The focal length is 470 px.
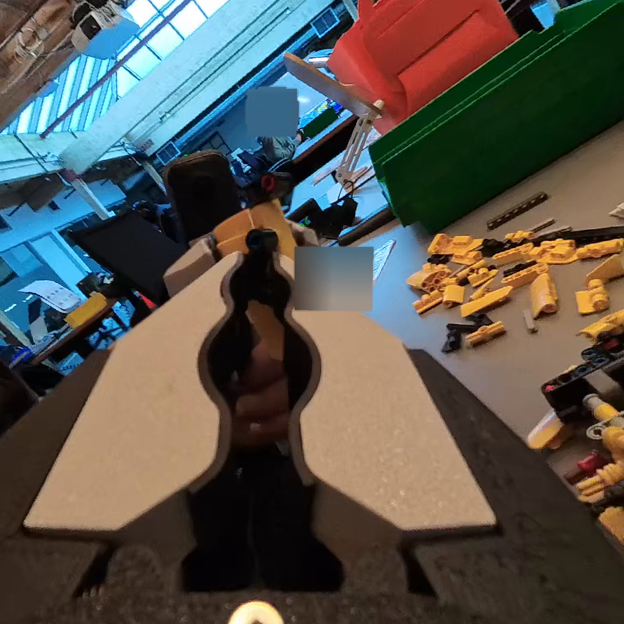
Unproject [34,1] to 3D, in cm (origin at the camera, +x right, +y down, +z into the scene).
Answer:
(-266.7, -293.0, 419.3)

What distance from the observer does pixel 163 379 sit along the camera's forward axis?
0.086m

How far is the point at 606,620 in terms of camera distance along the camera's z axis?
0.192ft

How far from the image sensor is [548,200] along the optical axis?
0.455 metres

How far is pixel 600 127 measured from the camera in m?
0.507

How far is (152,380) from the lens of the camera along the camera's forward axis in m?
0.085

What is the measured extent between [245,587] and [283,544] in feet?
0.090

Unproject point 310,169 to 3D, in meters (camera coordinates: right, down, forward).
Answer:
(-0.047, -0.944, 3.172)

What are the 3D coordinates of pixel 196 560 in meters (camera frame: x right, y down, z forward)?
(-0.078, 0.160, 0.299)

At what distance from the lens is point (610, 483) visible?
16.1 cm

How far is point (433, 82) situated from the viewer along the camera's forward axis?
39.22 inches

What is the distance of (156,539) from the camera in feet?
0.211

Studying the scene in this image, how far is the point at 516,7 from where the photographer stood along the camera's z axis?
98.7 cm

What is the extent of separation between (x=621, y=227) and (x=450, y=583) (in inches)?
13.58

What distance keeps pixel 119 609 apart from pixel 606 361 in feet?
0.766
